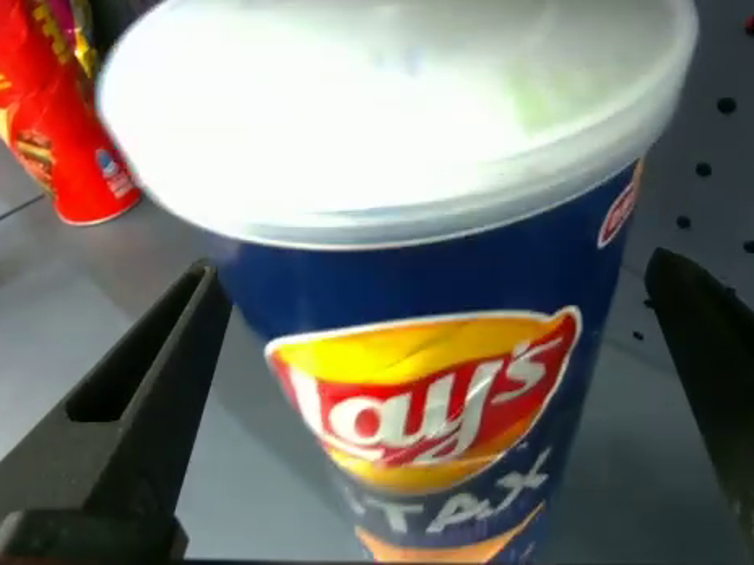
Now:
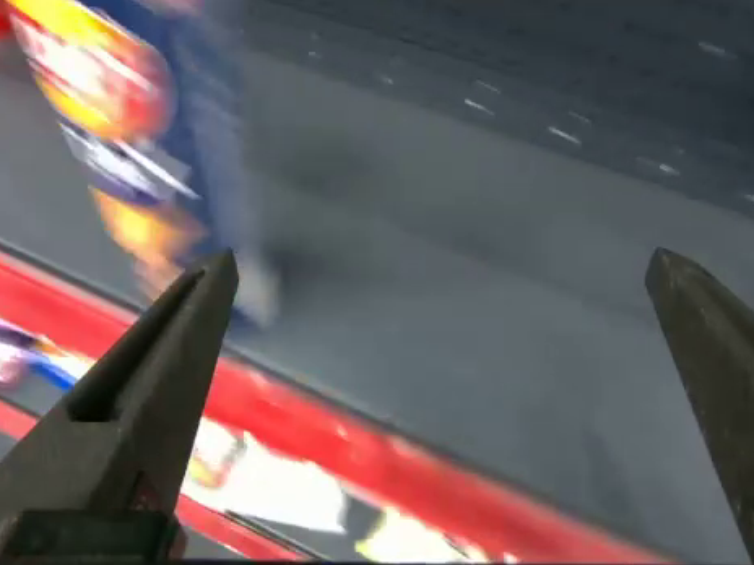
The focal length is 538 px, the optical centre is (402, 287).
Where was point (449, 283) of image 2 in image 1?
out of view
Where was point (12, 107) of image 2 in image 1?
[81, 348]
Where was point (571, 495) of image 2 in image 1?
out of view
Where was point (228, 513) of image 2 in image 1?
out of view
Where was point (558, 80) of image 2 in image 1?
out of view
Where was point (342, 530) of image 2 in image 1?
out of view
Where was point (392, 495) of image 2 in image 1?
out of view
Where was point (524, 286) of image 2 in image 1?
out of view
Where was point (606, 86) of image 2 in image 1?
out of view
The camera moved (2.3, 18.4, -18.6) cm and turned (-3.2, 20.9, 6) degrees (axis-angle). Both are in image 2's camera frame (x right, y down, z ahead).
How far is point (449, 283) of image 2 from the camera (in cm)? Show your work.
Same point in image 1: out of view, so can't triangulate
Depth ≈ 34.5 cm
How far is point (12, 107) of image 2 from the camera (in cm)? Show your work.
Same point in image 1: (81, 348)
Lens distortion: small
With the camera's turn undone = (81, 348) rotated by (3.2, -20.9, -6) degrees = (-263, 393)
Parallax in y = 393 - 107 = 286 px
Pixels from centre = 393 - 287 = 106 px
Depth = (focal length × move down - pixels from centre × move ahead) / parallax = (538 × 18.4 - 106 × (-18.6)) / 286 = (9899.2 - (-1971.6)) / 286 = 11870.8 / 286 = 41.5 cm
